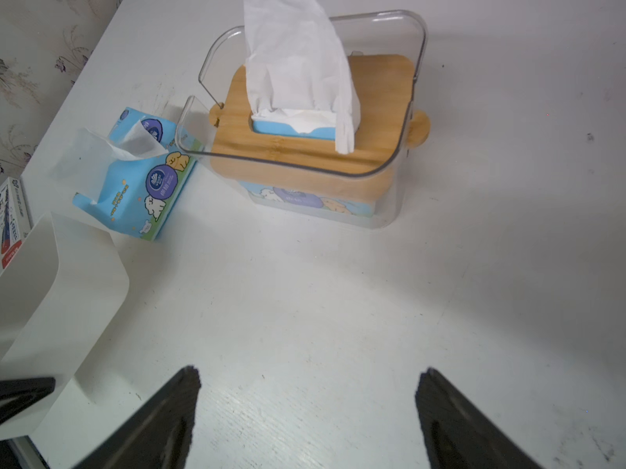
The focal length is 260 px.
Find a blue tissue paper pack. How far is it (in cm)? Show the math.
Position in the image: (142, 184)
Opposite edges: (109, 227), (168, 121)
Apparent span = sqrt((168 - 109)**2 + (227 - 121)**2) = 121 px
Physical span ~ 13.2 cm
Distance = focal length * physical span / apparent span = 260 * 13.2 / 121 = 28.4 cm
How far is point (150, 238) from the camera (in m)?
0.33
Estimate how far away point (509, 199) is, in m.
0.23
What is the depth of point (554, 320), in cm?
19.3
